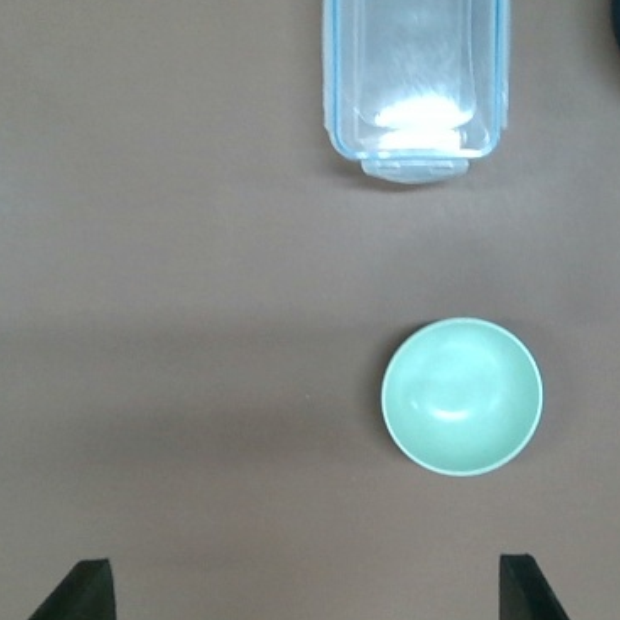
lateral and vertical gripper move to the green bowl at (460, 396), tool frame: 113 millimeters to the right / 48 millimeters down
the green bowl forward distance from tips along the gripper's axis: 421 millimeters
